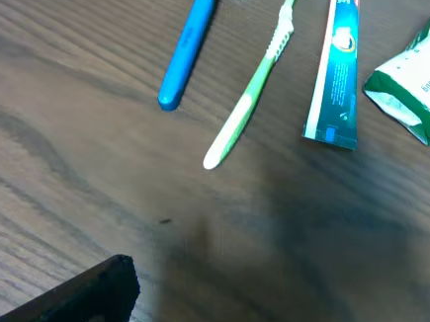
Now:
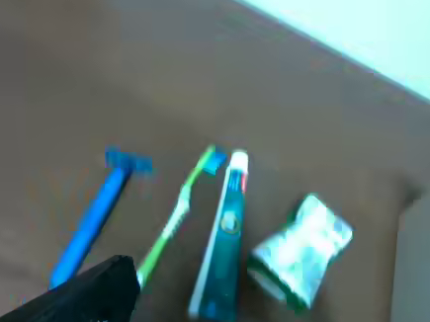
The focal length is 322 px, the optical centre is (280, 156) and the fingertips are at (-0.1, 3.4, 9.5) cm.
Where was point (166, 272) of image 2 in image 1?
[275, 97]
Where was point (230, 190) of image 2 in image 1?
[341, 3]
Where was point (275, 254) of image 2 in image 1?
[406, 70]
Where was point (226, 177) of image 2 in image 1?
out of view
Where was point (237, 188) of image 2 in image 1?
[349, 0]
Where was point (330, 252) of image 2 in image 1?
out of view
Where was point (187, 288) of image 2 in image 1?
[300, 114]
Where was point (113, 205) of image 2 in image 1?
[208, 25]
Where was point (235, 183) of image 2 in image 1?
out of view
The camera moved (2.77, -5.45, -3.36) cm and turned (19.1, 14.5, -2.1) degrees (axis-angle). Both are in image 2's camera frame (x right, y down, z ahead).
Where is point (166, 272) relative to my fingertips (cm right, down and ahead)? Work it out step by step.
In image 1: (275, 97)
Lens distortion: small
With the camera's turn undone = (275, 97) rotated by (-19.1, -14.5, 2.1) degrees = (191, 204)
Shift in y = 204 - 272 = -68 px
Pixels from centre = 204 - 156 = 48 px
Depth = (focal length * move down - pixels from centre * move ahead) / shift = (322 * (-5.45) - 48 * (-3.36)) / (-68) = (-1754.9 - (-161.28)) / (-68) = -1593.62 / (-68) = 23.4 cm
Right of the camera = (x - centre x) * depth / focal length = (166 - 280) * 23.4 / 322 = -8.3 cm
Down from the camera = (y - centre y) * depth / focal length = (272 - 156) * 23.4 / 322 = 8.4 cm
Offset = (right, down, depth) - fingertips = (-8.3, 8.4, 23.4) - (-0.1, 3.4, 9.5) = (-8.2, 5.0, 13.9) cm
Between the fingers? no
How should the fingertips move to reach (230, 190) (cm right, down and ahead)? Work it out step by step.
In image 1: (341, 3)
Lens distortion: small
With the camera's turn undone = (341, 3) rotated by (-19.1, -14.5, 2.1) degrees = (259, 123)
Shift in y = 123 - 190 = -67 px
Pixels from centre = 123 - 156 = -33 px
Depth = (focal length * move down - pixels from centre * move ahead) / shift = (322 * (-5.45) - (-33) * (-3.36)) / (-67) = (-1754.9 - 110.88) / (-67) = -1865.78 / (-67) = 27.8 cm
Right of the camera = (x - centre x) * depth / focal length = (230 - 280) * 27.8 / 322 = -4.3 cm
Down from the camera = (y - centre y) * depth / focal length = (190 - 156) * 27.8 / 322 = 2.9 cm
Offset = (right, down, depth) - fingertips = (-4.3, 2.9, 27.8) - (-0.1, 3.4, 9.5) = (-4.2, -0.5, 18.3) cm
Between the fingers? no
